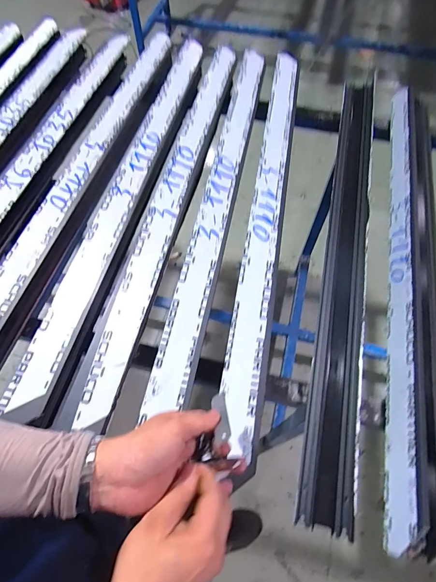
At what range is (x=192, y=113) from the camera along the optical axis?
808 millimetres

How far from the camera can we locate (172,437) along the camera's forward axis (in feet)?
1.070

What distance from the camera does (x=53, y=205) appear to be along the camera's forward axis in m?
0.675

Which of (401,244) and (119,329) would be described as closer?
(119,329)

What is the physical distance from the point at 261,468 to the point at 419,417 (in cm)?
89.9

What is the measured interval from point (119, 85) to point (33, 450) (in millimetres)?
896

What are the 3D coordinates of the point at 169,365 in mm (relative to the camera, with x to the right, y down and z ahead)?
(-75, 115, 516)

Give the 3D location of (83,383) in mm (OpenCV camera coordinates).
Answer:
(-202, 139, 504)

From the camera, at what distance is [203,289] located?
58.2cm

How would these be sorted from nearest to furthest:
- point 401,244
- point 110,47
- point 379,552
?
1. point 401,244
2. point 110,47
3. point 379,552

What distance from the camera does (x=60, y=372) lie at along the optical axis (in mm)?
515

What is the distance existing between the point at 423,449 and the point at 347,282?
0.980ft

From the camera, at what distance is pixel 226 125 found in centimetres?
79.2

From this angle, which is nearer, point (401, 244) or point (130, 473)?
point (130, 473)

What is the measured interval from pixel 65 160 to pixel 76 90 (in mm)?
271

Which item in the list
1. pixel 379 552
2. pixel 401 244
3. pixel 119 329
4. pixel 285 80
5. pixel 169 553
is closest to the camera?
pixel 169 553

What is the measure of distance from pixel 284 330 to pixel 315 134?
1246 mm

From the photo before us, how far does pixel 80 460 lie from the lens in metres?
0.303

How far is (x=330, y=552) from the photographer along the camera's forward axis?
114.3cm

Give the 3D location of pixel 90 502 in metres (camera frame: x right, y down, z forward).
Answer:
(-0.113, 0.188, 0.299)

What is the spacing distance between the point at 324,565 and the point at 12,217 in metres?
1.392

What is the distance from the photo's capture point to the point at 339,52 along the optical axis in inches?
91.41

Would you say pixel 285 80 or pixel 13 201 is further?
pixel 285 80
